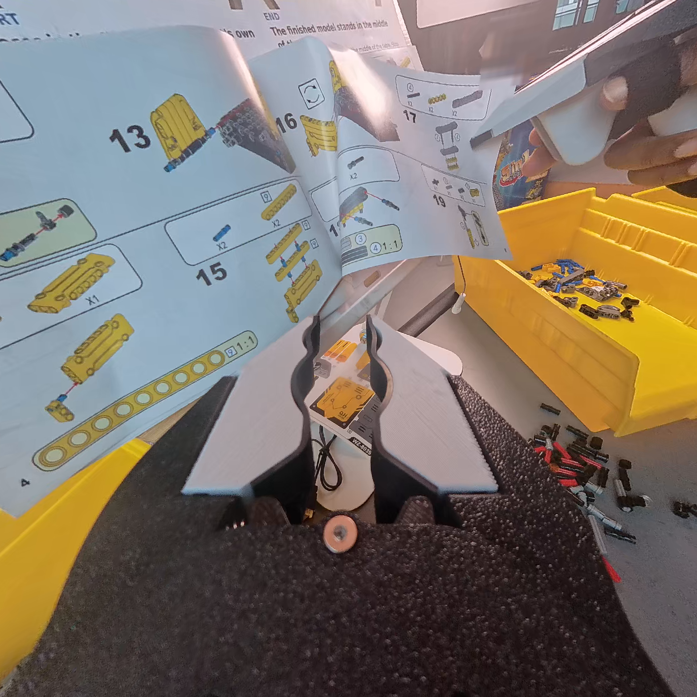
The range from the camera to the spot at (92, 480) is 0.23 metres.
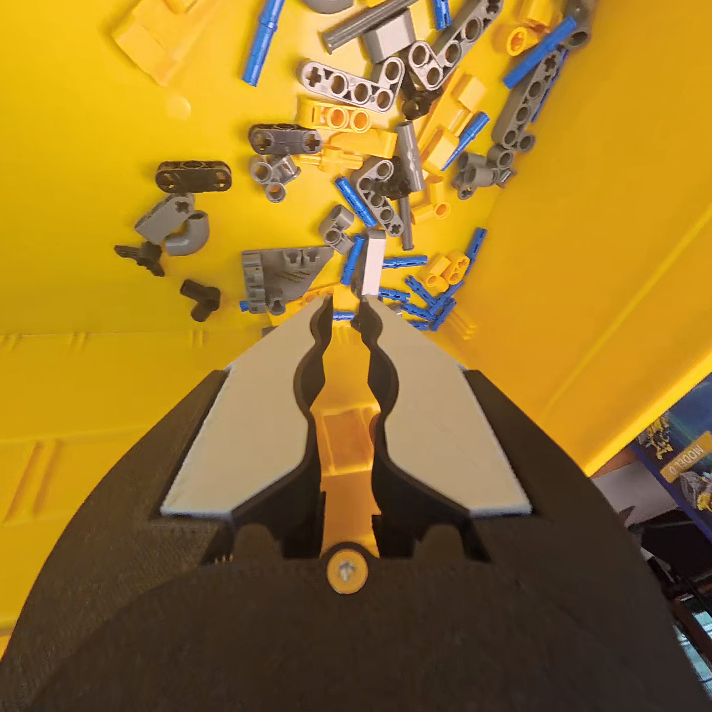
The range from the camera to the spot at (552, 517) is 0.06 metres.
